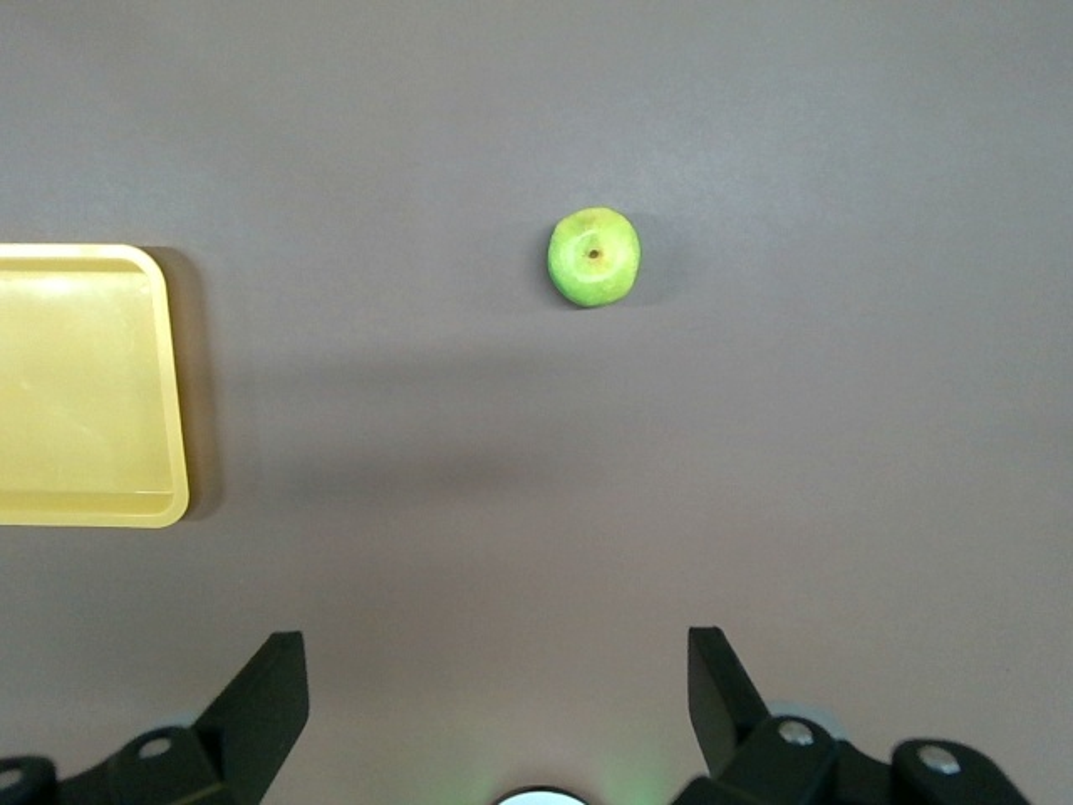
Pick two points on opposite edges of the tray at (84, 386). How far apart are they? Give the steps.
Physical size ≈ 26.5 cm
Edge pixels: (94, 245), (94, 525)
Apparent size = 525 - 245 = 280 px
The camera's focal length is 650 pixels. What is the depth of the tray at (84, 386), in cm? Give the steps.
Distance from the camera = focal length × physical size / apparent size = 650 × 26.5 / 280 = 61.5 cm
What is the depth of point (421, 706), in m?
0.676
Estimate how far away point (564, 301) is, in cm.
58.0
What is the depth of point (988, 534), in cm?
60.6
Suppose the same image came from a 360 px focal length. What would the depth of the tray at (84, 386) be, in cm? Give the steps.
Distance from the camera = focal length × physical size / apparent size = 360 × 26.5 / 280 = 34.1 cm
